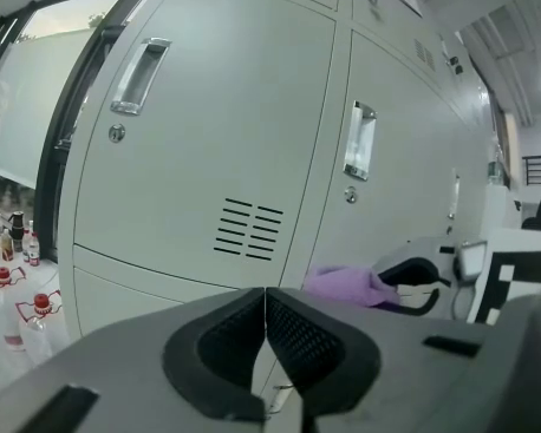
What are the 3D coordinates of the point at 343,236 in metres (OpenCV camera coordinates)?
(0.095, 0.027, 0.225)

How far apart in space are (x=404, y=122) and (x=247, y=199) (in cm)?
28.4

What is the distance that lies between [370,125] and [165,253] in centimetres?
30.9

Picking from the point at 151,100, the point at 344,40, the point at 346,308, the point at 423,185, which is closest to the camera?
the point at 346,308

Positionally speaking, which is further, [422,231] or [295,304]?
[422,231]

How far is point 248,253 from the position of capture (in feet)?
0.651

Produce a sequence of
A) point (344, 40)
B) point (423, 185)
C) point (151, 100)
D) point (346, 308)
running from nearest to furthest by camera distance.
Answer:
point (346, 308) → point (151, 100) → point (344, 40) → point (423, 185)

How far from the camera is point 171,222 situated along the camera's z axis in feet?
0.572

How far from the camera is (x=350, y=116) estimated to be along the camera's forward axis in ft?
0.674

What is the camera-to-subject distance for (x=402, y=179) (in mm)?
241

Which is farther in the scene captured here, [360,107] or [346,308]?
[360,107]

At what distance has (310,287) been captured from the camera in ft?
0.679

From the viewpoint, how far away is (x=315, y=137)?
198mm

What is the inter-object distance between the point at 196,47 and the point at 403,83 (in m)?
0.337

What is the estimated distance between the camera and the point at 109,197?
153 millimetres

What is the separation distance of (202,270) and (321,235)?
0.481 ft

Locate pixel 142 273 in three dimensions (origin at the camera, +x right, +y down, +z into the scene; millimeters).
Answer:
(-144, 68, 173)

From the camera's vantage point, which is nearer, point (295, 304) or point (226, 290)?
point (295, 304)

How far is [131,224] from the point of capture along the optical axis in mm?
164

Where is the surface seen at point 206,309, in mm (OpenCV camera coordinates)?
(-30, 45, 77)

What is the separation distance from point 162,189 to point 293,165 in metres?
0.147

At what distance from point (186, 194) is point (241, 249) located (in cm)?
8.5

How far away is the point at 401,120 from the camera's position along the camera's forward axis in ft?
0.749
